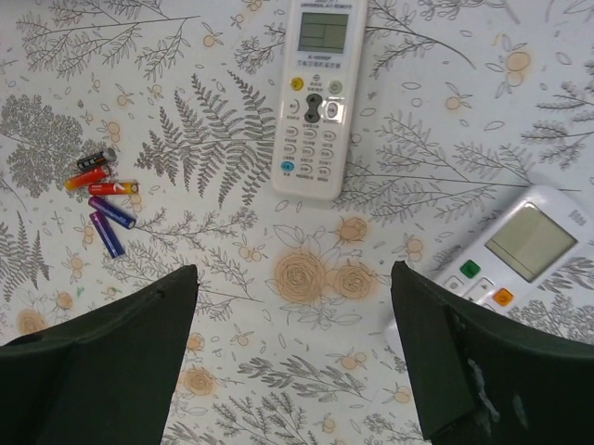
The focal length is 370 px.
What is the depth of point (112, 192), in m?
0.300
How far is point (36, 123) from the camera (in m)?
0.317
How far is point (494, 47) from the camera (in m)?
0.222
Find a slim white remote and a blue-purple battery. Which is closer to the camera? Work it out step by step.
Slim white remote: at (325, 28), depth ≈ 22.3 cm
Blue-purple battery: at (112, 245), depth ≈ 31.3 cm
Comparison: 22.3 < 31.3
Answer: slim white remote
